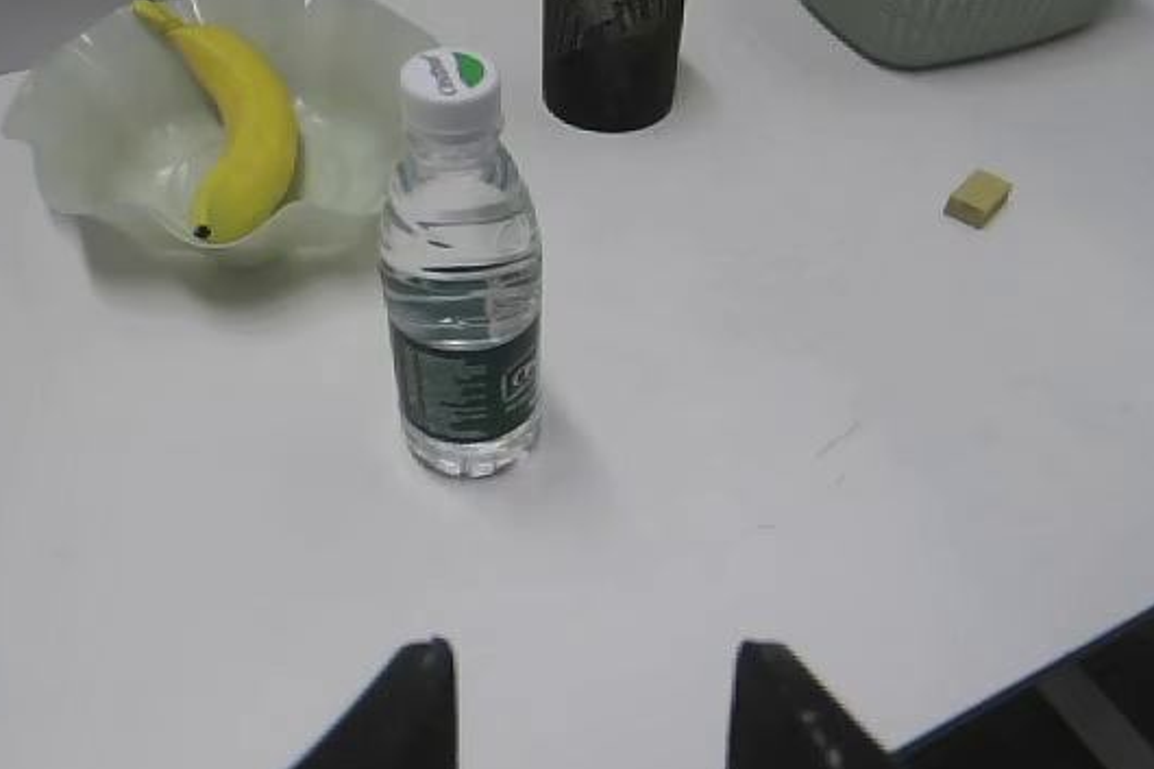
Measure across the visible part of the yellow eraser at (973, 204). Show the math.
True span ≈ 3.3 cm
Edges: (959, 219), (1001, 177)
Span in the image = √((1001 − 959)² + (219 − 177)²) = 59 px
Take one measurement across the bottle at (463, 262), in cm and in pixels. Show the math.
True span ≈ 5.5 cm
Edges: (382, 262), (541, 262)
Span in the image = 541 − 382 = 159 px
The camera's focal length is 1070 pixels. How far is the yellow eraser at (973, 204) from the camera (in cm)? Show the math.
Depth = focal length × true span / span in the image = 1070 × 3.3 / 59 = 59.8 cm
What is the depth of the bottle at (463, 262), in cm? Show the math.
Depth = focal length × true span / span in the image = 1070 × 5.5 / 159 = 37.0 cm
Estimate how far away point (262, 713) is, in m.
0.374
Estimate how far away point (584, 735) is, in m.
0.373
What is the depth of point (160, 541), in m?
0.420
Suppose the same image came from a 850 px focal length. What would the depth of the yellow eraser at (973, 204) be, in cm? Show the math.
Depth = focal length × true span / span in the image = 850 × 3.3 / 59 = 47.5 cm
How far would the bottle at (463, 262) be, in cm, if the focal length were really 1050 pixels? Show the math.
Depth = focal length × true span / span in the image = 1050 × 5.5 / 159 = 36.3 cm
